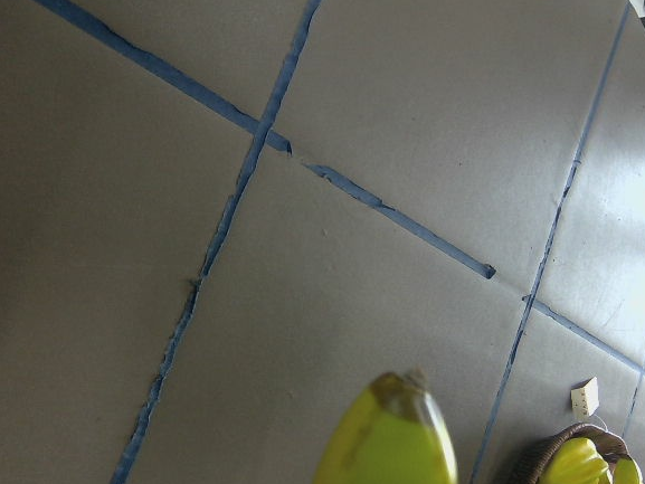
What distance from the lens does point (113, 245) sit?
0.299 metres

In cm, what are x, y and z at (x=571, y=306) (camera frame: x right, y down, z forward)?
(31.4, 8.2, 65.5)

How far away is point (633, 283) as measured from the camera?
0.765m

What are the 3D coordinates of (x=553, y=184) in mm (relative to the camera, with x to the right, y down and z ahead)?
(263, -65, 592)

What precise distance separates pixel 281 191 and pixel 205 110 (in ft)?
0.250

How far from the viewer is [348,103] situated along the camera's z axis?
393mm

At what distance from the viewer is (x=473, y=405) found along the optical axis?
546 millimetres

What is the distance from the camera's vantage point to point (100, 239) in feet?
0.966

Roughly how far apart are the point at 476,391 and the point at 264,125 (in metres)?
0.368

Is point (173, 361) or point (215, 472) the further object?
point (215, 472)

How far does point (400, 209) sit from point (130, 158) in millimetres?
229

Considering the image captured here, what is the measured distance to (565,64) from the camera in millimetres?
575

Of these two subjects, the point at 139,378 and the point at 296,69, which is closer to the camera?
the point at 139,378

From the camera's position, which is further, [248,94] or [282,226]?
[282,226]

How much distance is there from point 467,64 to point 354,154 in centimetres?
15.8

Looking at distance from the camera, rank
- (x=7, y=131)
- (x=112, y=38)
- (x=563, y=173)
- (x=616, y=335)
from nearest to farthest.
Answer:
(x=7, y=131) < (x=112, y=38) < (x=563, y=173) < (x=616, y=335)

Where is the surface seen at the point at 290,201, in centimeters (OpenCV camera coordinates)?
(-2.3, -2.9, 37.1)

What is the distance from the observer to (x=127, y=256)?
30.5cm

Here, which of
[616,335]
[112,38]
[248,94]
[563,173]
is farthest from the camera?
[616,335]

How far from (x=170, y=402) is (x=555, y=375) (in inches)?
19.92

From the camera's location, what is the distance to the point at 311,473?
1.367ft

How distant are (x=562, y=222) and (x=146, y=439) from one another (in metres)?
0.510

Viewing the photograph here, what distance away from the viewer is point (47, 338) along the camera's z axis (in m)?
0.283
